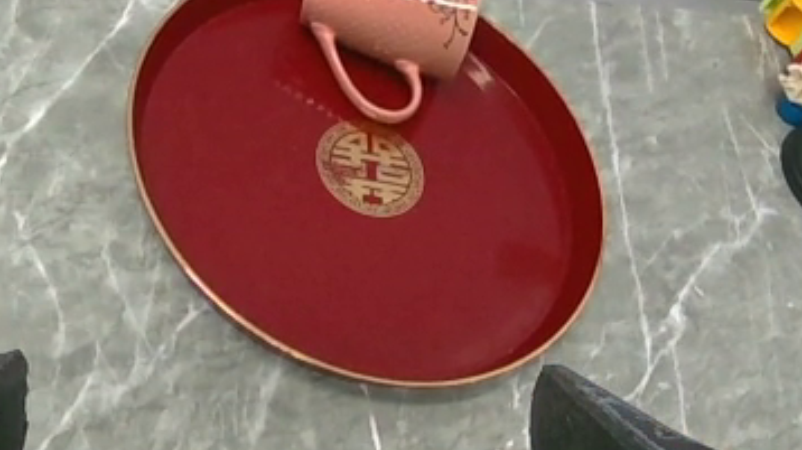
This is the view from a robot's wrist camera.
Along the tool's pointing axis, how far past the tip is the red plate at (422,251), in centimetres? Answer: 26.5 cm.
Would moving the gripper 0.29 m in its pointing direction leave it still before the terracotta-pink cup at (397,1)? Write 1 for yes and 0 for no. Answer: 1
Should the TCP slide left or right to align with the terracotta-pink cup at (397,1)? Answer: Right.
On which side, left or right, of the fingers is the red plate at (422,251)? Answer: Right.
